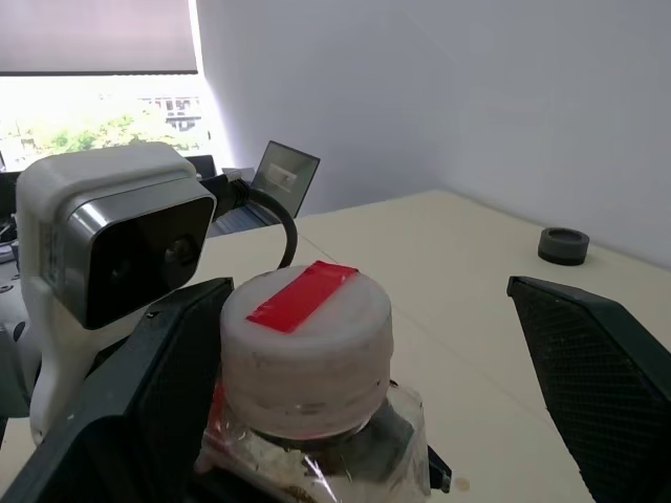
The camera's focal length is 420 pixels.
[request] From this vantage point, how far off is pixel (145, 161)? A rough figure will do. Answer in a sentence.
[reply] It's 11 cm away.
[request] Tell me the distance from the viewpoint to pixel (26, 362). A rough figure will do. Answer in a sentence.
[reply] Its depth is about 15 cm.
[request] In this photo, does pixel (188, 353) lie less than 15 cm from the point the shot was taken from?
[reply] yes
[request] From the camera's point of view, is pixel (25, 288) more than 30 cm away?
[reply] no
[request] Out of pixel (563, 237) and pixel (600, 380), which one is the farther away? Answer in a sentence.
[reply] Pixel (563, 237) sits farther back.
[request] From where this photo was taken, how far away is pixel (24, 276)? A rough figure will do. Tell me briefly.
[reply] Somewhere near 11 cm.
[request] How far is pixel (26, 362) away from pixel (24, 276)? A rough figure will do. Tell me briefly.
[reply] Somewhere around 5 cm.
[request] Straight-line distance, pixel (25, 288) to pixel (145, 161)? A rough figure will do. Answer in a sentence.
[reply] My estimate is 5 cm.
